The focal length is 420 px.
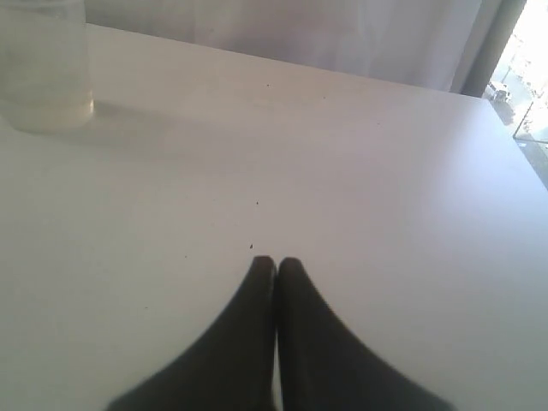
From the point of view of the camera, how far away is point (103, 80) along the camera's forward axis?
56.8 centimetres

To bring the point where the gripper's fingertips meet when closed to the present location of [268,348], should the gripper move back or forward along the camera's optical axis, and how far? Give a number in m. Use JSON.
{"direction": "back", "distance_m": 0.044}

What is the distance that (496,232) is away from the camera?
420 mm

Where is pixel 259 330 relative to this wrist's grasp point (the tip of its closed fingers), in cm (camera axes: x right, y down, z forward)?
(-0.4, -0.7, -4.1)

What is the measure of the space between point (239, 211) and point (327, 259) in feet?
0.304

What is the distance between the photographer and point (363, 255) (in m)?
0.367

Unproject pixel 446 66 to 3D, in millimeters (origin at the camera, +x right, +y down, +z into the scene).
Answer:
(290, -200, 710)

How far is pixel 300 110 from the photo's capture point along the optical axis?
1.909 ft

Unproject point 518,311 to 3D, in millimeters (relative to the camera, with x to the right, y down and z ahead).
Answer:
(195, 99, 339)

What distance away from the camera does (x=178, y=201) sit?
15.35 inches

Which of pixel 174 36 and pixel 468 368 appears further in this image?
pixel 174 36

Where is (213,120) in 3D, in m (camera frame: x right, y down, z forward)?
(-0.074, -0.082, 0.525)

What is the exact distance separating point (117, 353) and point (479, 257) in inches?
12.25

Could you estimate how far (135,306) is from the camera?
29.4cm

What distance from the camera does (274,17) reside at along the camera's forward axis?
698mm

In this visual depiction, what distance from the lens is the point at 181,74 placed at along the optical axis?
0.623 meters

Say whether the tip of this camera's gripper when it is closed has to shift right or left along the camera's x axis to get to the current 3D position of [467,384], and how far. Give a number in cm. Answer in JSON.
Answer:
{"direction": "right", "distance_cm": 12.7}

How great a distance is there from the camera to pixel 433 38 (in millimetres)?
687

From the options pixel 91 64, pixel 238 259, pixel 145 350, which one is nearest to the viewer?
pixel 145 350

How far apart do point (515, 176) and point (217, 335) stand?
534 mm

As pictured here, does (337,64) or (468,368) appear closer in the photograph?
(468,368)

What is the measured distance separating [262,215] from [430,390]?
0.192 meters

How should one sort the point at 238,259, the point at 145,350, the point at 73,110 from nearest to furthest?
the point at 145,350
the point at 238,259
the point at 73,110

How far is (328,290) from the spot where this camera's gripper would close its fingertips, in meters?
0.219

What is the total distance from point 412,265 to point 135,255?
9.06 inches

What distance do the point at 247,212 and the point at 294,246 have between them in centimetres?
5.7
